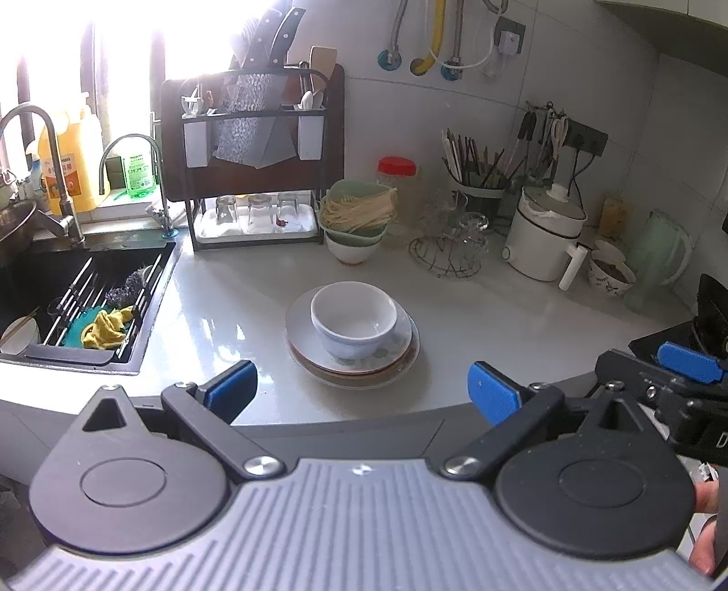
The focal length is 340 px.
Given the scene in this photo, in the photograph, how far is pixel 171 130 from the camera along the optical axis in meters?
0.598

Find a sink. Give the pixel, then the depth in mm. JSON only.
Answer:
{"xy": [78, 300], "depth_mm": 576}

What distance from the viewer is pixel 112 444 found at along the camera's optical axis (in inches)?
2.08

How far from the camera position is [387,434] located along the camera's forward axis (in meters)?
0.451

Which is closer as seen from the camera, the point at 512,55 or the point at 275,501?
the point at 275,501

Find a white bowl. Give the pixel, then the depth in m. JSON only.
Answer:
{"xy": [353, 318], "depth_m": 0.534}

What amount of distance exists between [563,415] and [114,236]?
0.949 m

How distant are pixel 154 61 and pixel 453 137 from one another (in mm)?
809

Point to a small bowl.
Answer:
(610, 273)

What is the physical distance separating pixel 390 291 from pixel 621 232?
1.063 meters

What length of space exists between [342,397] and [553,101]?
963 mm

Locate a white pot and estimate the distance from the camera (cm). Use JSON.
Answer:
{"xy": [544, 241], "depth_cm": 68.6}

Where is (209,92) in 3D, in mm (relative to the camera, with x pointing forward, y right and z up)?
(521, -289, 360)

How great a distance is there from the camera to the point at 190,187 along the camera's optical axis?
2.109ft

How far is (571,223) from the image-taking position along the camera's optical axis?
0.643 metres

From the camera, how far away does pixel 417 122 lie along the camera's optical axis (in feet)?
2.548

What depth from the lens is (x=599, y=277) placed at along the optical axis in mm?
703

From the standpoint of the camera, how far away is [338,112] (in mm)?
694

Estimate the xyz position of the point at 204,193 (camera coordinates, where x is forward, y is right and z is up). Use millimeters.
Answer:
(675, -348, 197)

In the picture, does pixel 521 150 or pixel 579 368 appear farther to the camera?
pixel 521 150

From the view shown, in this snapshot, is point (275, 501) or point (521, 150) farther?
point (521, 150)
